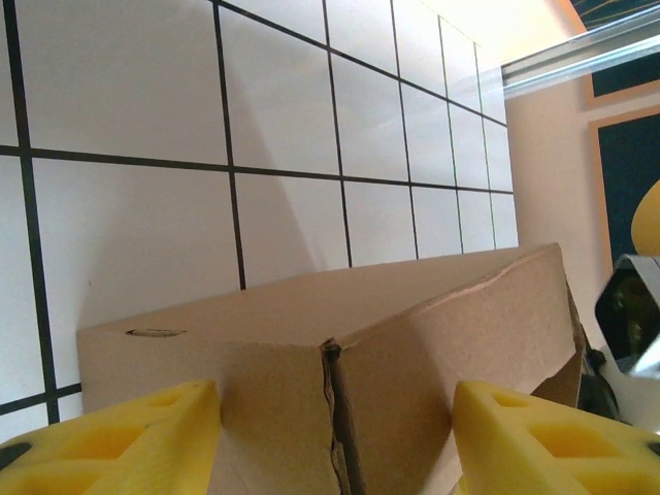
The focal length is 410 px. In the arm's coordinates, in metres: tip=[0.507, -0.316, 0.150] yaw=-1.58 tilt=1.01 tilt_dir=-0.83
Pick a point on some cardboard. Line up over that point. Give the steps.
Cardboard: pixel (335, 368)
Where the gripper would land: (334, 398)
Error right in the image ~ -0.015 m
Error up in the image ~ 0.009 m
Image right, in the arm's axes = (cos(yaw), sin(yaw)) = (cos(-1.58), sin(-1.58)) = (-0.009, -1.000)
Image up, in the arm's axes = (-sin(yaw), cos(yaw)) = (1.000, -0.009)
Move = error right * image right + error up * image up = -0.015 * (-0.009, -1.000) + 0.009 * (1.000, -0.009) = (0.009, 0.015) m
New position = tip + move = (0.507, -0.316) + (0.009, 0.015) = (0.516, -0.301) m
Distance to move = sqrt(0.009**2 + 0.015**2) = 0.017 m
Lined up to begin with (within 0.02 m)? 0.017 < 0.02, so yes
